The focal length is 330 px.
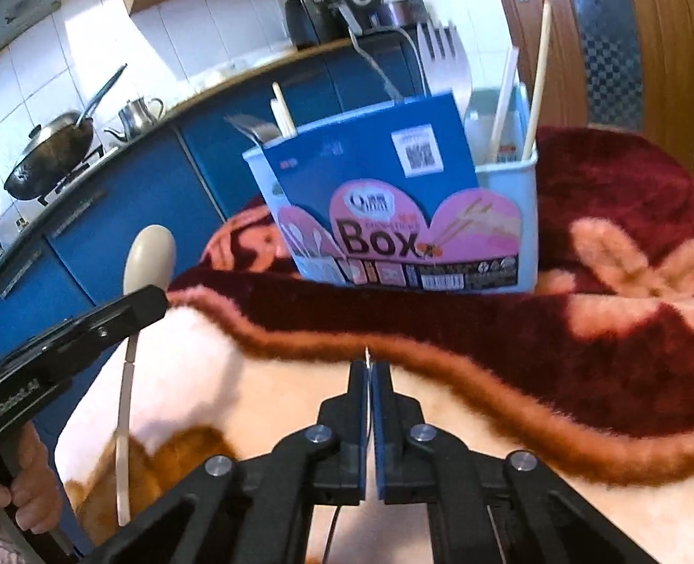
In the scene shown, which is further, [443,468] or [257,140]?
[257,140]

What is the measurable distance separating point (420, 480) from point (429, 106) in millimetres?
140

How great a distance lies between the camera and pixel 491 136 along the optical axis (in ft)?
0.554

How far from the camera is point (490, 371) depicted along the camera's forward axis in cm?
14.7

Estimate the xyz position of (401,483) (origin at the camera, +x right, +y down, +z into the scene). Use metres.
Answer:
(0.012, 0.047, 0.064)

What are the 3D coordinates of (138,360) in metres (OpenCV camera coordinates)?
(-0.206, 0.075, 0.265)

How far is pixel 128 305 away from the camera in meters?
0.132

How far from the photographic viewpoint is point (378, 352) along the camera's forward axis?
18.1 cm

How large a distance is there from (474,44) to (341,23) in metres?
0.607

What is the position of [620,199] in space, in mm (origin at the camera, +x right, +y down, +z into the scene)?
(232, -72, 199)

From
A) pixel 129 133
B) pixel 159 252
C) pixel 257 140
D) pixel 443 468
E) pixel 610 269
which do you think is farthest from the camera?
pixel 129 133

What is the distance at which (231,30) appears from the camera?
37.98 inches

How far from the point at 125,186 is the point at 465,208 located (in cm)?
69.6

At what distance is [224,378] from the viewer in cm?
20.7

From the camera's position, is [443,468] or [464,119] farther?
[464,119]

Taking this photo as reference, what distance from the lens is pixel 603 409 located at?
0.106 meters

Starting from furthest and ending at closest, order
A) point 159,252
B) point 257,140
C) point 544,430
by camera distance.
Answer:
point 257,140, point 159,252, point 544,430

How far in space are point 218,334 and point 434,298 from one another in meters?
0.168

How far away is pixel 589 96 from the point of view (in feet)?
2.818

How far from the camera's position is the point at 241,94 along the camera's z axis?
0.667 meters

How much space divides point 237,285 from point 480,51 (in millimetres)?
1456

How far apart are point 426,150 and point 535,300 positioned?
4.18 inches

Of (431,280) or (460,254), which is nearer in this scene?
(460,254)
